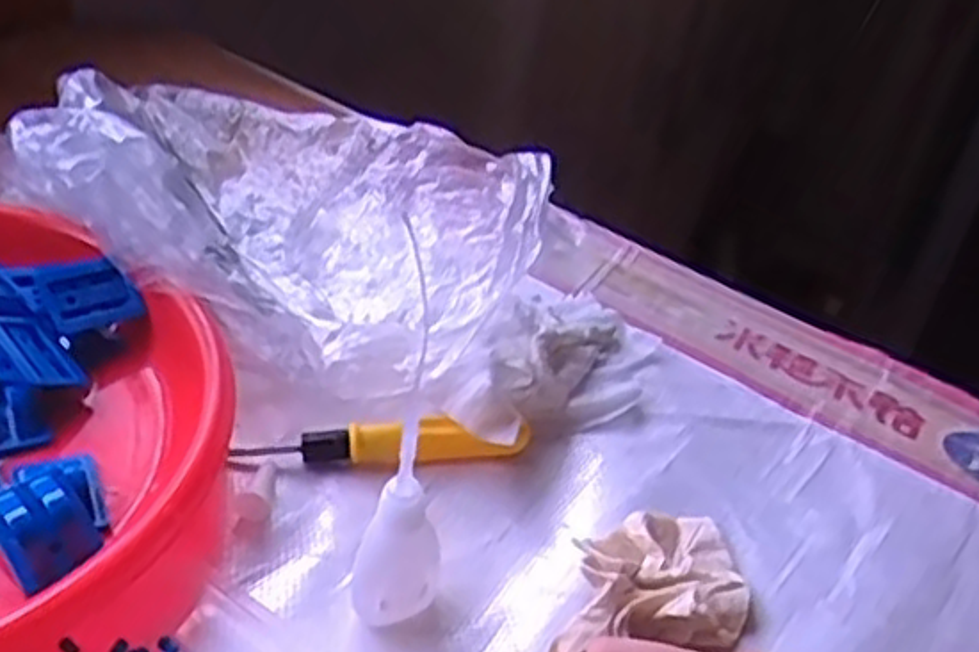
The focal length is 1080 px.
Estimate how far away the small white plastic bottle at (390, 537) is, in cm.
39.3
